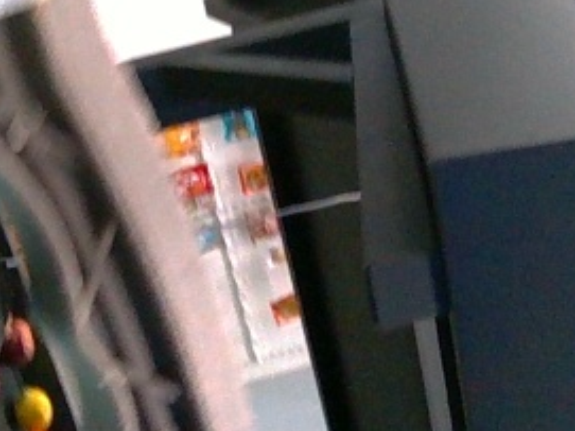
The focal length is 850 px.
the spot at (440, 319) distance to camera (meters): 0.357
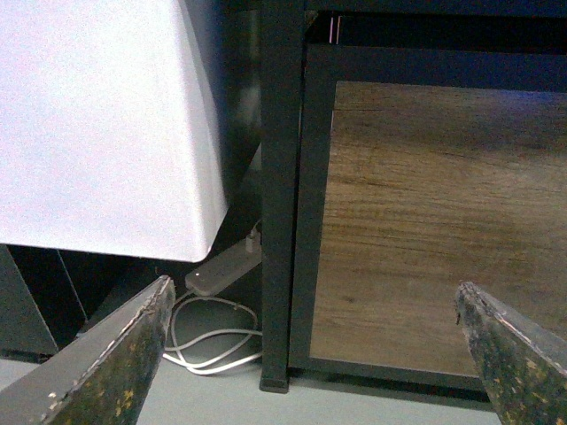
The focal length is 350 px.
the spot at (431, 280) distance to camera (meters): 0.429
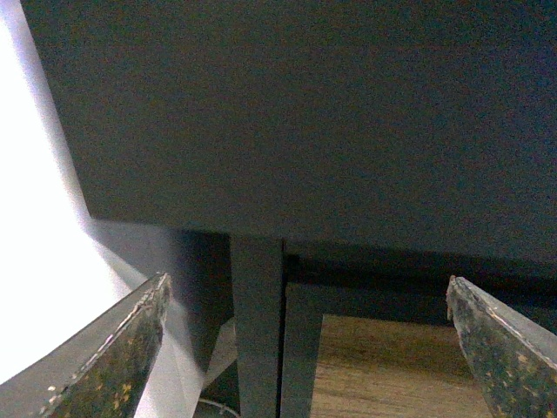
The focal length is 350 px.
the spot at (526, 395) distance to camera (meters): 0.073
